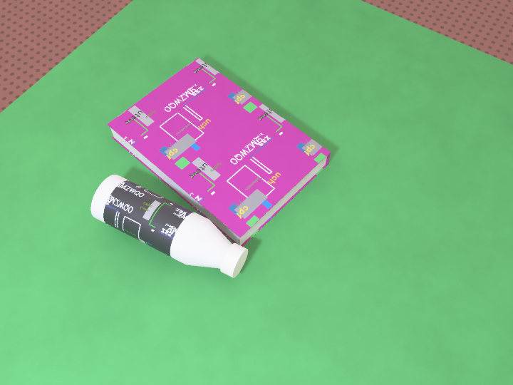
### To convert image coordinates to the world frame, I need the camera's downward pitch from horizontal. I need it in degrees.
Around 59 degrees.

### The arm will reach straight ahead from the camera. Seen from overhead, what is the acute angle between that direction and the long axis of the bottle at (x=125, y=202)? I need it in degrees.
Around 62 degrees.

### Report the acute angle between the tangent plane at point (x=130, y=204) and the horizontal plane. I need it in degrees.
Around 14 degrees.

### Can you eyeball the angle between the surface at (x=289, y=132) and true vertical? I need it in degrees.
Around 90 degrees.

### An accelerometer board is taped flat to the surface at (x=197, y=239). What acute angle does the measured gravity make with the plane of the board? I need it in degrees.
Around 66 degrees.

